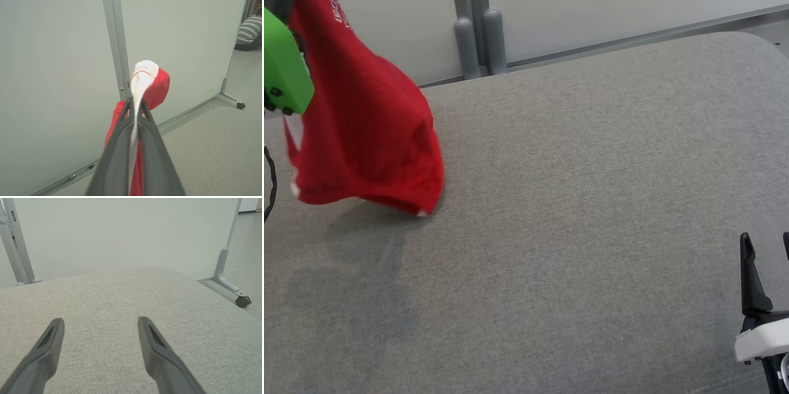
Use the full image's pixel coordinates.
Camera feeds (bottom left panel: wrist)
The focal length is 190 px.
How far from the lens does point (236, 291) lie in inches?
42.14

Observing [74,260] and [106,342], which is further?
[74,260]

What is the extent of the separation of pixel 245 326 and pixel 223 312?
39 millimetres

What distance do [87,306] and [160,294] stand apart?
0.473 ft

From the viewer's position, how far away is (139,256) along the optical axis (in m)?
0.866

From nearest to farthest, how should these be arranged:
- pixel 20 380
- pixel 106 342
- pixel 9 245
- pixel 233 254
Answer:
pixel 20 380, pixel 106 342, pixel 9 245, pixel 233 254

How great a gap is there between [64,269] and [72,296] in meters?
0.431

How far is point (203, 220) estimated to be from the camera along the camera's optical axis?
3.035 feet

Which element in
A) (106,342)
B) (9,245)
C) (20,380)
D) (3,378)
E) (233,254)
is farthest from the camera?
(233,254)

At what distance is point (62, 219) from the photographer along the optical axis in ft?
2.122

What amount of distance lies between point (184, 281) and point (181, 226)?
1.756 feet

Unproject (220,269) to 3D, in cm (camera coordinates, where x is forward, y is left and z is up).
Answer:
(113.2, -47.8, 14.0)

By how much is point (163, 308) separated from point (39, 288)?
262mm

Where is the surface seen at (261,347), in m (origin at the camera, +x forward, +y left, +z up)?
(0.272, -0.169, -0.069)

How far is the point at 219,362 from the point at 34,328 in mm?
255

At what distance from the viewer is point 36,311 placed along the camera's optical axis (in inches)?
11.78

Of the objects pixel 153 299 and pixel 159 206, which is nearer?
pixel 153 299

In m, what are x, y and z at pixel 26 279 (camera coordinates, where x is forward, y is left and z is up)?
(0.687, 0.414, 0.067)

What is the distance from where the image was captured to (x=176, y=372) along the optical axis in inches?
3.03

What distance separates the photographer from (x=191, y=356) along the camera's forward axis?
0.811 feet

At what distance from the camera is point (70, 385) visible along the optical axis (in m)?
0.193

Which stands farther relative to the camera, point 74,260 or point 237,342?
point 74,260

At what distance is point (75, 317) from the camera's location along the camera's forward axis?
11.59 inches
